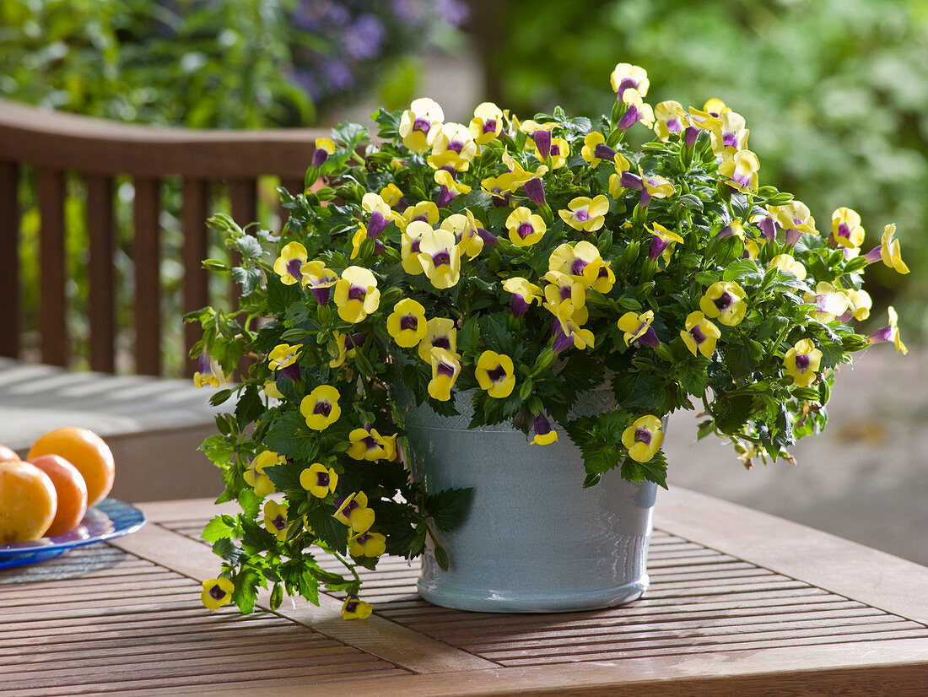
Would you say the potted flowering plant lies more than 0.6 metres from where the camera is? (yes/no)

Yes.

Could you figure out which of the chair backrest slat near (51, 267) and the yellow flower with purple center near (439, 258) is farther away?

The chair backrest slat.

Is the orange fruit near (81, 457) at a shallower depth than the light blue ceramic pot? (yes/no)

No.

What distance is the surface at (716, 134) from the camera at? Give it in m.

1.27 metres.

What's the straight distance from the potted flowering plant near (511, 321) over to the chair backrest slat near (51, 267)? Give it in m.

1.41 metres.

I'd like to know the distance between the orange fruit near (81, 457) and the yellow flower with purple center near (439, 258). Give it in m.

0.44 metres.

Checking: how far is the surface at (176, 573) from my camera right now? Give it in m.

1.44 metres.

